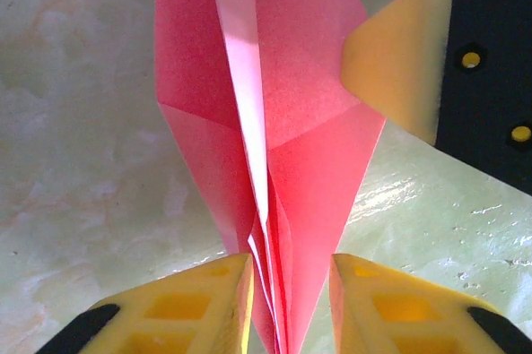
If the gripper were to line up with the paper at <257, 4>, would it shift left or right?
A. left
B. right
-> A
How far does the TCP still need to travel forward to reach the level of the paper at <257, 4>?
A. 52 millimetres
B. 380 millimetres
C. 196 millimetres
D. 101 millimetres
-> A
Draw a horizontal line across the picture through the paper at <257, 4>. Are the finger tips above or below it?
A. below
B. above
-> A
